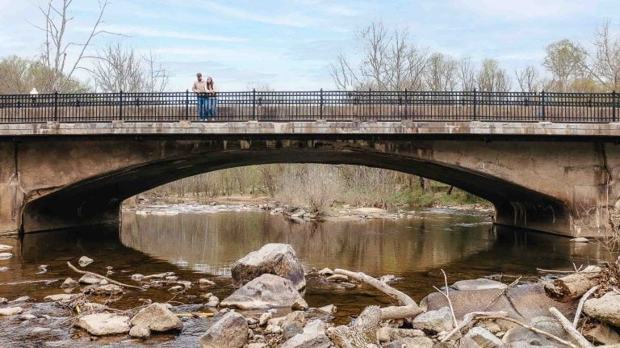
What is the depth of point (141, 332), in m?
8.45
